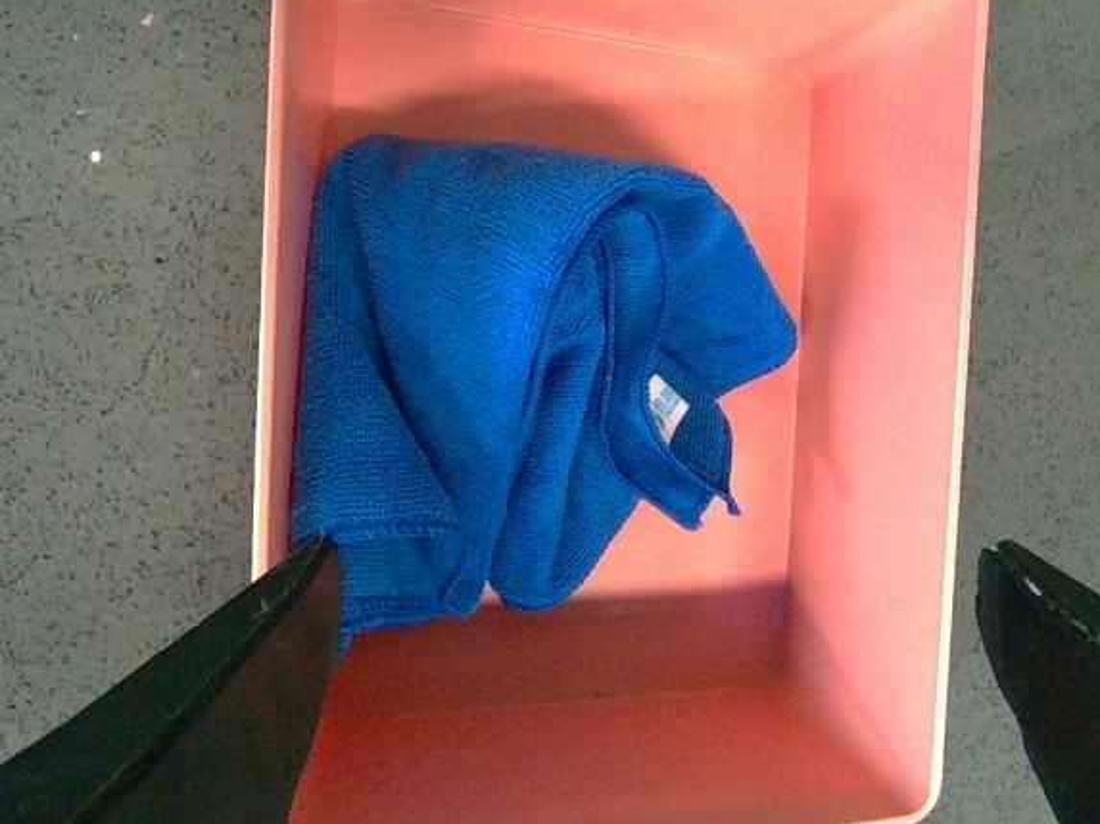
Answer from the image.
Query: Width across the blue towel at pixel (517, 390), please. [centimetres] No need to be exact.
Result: 17
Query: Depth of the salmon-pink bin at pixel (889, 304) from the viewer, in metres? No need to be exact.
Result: 0.30
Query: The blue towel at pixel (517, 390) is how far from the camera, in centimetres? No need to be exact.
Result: 26
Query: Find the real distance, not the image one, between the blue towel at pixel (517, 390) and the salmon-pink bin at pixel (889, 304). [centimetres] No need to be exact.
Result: 15
